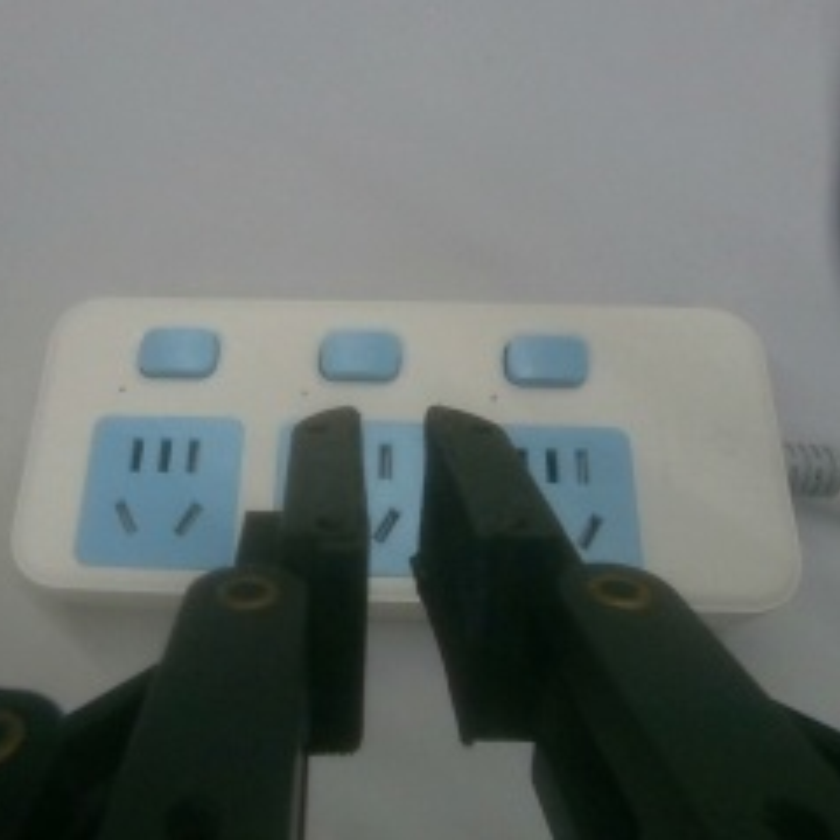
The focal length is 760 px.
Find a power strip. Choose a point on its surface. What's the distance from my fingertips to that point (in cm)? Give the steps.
Where the fingertips would meet: pixel (384, 464), depth ~ 11.2 cm
Power strip: pixel (628, 393), depth ~ 16.9 cm
Forward = object depth - fingertip depth = 16.9 - 11.2 = 5.7 cm
Right of the fingertips ~ 5.9 cm
Down from the fingertips ~ -1.2 cm
Total distance = sqrt(forward**2 + right**2 + down**2) = sqrt(5.7**2 + 5.9**2 + (-1.2)**2) = 8.3 cm
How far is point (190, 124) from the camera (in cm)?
24.2
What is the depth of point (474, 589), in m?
0.076
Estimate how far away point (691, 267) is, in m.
0.215
